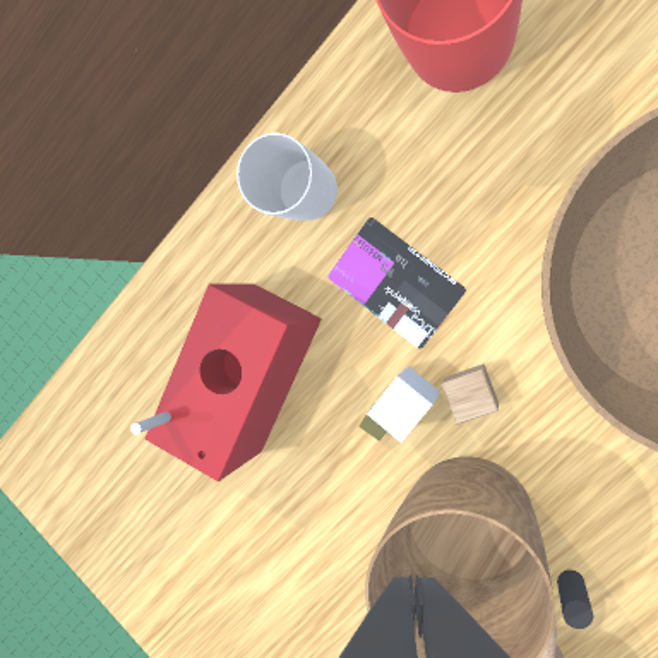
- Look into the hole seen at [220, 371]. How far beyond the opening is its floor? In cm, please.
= 3.2
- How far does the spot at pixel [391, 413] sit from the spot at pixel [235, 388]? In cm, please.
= 10.8
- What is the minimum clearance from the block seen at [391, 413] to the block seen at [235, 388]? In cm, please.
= 6.5
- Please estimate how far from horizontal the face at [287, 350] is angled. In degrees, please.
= 90
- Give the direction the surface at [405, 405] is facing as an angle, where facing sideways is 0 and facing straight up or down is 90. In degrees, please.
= 90
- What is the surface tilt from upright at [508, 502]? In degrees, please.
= 2
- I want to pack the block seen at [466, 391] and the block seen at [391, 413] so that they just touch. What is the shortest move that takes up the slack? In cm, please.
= 0.7
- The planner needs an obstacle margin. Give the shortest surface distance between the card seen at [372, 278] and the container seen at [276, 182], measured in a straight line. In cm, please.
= 2.6
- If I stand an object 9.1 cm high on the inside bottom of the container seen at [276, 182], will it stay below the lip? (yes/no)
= No
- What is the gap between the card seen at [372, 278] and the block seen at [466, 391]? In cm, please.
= 2.6
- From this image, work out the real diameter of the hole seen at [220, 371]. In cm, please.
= 2.9
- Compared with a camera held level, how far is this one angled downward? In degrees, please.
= 72
